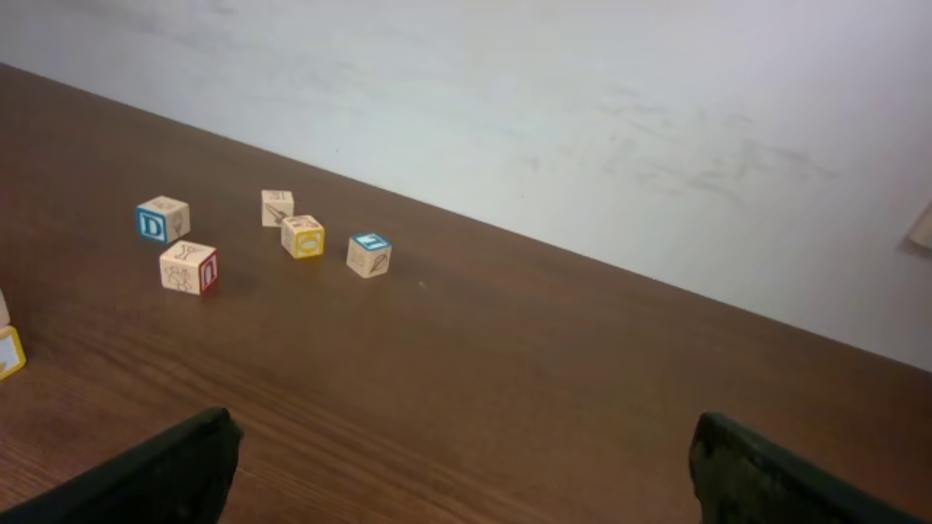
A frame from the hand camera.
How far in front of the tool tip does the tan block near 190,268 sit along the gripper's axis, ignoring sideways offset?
25.6 centimetres
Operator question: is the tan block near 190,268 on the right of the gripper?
No
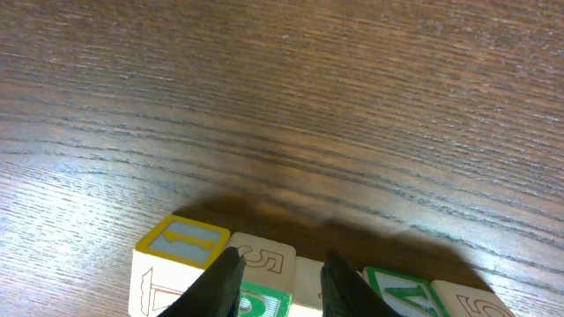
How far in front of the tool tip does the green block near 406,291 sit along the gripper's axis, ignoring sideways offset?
1.1 centimetres
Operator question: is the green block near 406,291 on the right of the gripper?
Yes
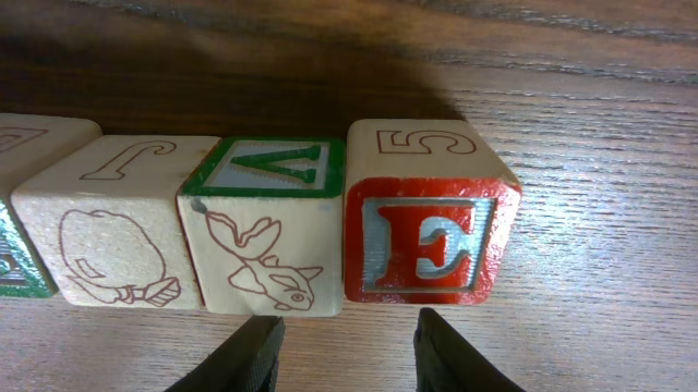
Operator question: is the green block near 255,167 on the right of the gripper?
No
